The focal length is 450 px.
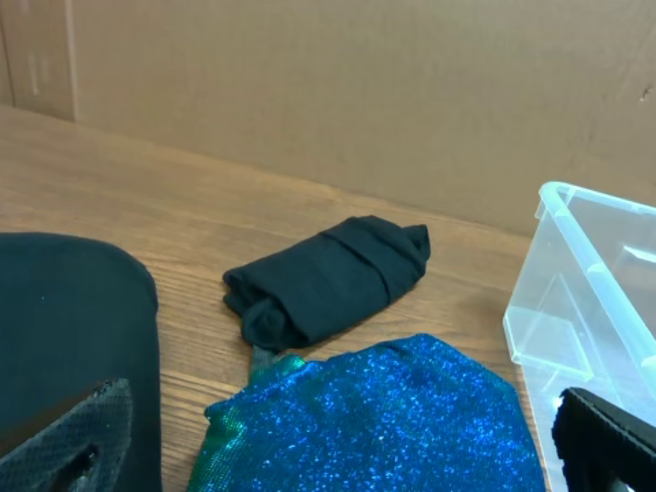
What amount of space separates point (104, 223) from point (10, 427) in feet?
0.90

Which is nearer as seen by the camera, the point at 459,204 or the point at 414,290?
the point at 414,290

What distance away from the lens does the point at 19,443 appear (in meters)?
0.07

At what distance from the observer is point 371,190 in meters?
0.62

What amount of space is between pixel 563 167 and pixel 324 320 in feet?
1.40

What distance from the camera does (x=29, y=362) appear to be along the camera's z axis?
0.22m

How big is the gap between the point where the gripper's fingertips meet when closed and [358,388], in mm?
137

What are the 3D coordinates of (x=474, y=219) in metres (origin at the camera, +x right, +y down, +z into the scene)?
(0.209, -0.038, 0.624)

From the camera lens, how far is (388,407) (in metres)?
0.22

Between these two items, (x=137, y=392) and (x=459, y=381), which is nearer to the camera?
(x=137, y=392)

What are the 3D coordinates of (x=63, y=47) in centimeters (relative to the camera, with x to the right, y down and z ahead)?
(-34.7, -26.1, 59.0)

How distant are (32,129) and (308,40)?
376 mm

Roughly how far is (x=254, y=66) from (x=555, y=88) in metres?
0.37

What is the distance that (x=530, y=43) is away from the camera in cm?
51.2

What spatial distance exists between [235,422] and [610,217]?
35.9cm

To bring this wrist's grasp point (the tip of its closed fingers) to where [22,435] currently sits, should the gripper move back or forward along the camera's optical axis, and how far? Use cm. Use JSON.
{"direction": "back", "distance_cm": 2.7}

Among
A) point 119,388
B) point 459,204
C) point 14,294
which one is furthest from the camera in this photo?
point 459,204

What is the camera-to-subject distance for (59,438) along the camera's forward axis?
0.242ft

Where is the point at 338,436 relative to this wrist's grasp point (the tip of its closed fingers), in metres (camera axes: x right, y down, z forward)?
(0.002, 0.051, 0.102)

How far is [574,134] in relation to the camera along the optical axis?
553 millimetres

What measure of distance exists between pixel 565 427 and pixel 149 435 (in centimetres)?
18.9

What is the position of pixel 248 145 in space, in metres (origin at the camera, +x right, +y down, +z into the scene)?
(-0.110, -0.138, 0.616)

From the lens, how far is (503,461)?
0.22m

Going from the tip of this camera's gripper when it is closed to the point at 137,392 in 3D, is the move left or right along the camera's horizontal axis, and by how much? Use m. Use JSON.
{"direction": "left", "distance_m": 0.098}

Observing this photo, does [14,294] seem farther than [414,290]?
No

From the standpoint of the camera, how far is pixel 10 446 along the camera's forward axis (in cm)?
6.5

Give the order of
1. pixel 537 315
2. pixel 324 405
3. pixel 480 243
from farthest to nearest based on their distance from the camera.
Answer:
pixel 480 243
pixel 537 315
pixel 324 405
